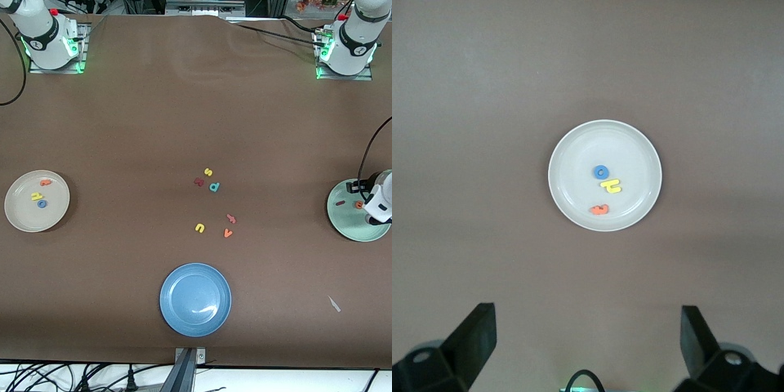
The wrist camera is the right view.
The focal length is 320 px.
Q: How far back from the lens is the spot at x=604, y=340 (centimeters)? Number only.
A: 65.8
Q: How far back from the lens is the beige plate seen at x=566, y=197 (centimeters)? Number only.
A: 58.6
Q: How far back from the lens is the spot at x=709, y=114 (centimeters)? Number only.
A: 53.5
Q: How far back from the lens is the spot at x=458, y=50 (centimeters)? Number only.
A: 55.0
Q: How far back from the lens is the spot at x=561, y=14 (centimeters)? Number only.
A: 52.1
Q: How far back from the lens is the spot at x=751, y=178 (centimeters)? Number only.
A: 55.4
